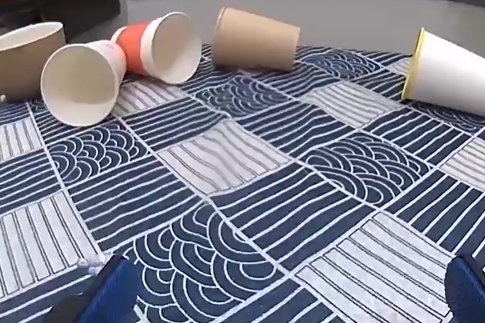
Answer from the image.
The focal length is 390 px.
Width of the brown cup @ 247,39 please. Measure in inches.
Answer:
2.2 in wide.
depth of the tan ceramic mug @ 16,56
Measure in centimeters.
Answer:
Approximately 32.6 cm.
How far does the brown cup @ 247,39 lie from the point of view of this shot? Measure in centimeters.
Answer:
39.7 cm or so.
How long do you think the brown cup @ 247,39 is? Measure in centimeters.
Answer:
8.9 cm, roughly.
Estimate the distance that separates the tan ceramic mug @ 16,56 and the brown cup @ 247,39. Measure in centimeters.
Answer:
That's roughly 25.2 cm.
